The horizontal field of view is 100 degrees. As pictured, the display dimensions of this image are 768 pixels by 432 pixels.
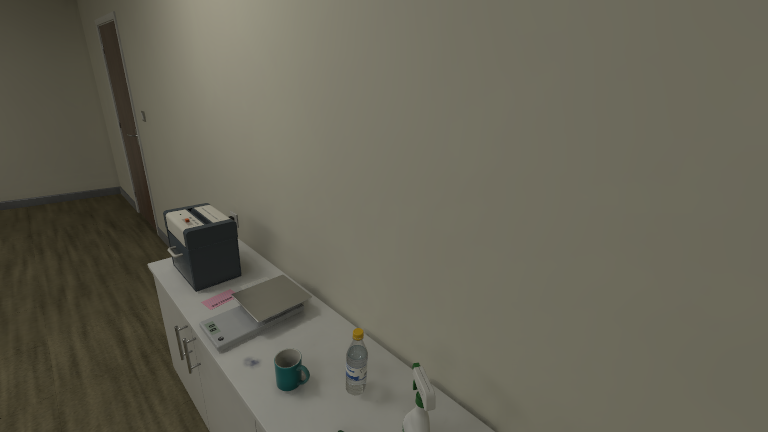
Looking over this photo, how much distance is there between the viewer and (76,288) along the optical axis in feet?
8.315

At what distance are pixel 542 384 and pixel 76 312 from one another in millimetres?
2959

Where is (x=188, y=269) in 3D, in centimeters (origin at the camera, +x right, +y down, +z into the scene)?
(-83.8, 22.9, 139.8)

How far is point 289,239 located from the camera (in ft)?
4.957

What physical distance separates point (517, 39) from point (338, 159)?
66.1 centimetres

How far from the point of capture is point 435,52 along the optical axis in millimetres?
792

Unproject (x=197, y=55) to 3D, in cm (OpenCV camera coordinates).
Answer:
(-100.8, -86.7, 176.3)

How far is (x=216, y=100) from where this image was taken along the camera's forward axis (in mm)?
1723

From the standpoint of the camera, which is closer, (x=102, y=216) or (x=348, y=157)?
(x=348, y=157)

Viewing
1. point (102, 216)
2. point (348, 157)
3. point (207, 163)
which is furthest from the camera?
point (102, 216)

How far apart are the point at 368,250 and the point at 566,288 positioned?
62.2 cm

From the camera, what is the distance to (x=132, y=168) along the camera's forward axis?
3685mm

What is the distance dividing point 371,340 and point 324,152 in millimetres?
710

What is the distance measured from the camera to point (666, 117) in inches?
21.02

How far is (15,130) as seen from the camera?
3692 millimetres

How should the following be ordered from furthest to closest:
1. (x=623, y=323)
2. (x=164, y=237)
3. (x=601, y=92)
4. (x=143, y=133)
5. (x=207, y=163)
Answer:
(x=164, y=237) → (x=143, y=133) → (x=207, y=163) → (x=623, y=323) → (x=601, y=92)

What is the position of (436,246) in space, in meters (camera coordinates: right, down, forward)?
(0.149, 0.086, 0.924)

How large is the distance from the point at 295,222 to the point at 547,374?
1080 mm

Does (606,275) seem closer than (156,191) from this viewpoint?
Yes

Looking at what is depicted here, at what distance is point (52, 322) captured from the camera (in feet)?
7.161

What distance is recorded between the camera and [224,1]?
4.710 ft

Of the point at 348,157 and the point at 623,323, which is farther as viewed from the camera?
the point at 348,157

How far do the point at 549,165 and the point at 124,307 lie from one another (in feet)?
9.510
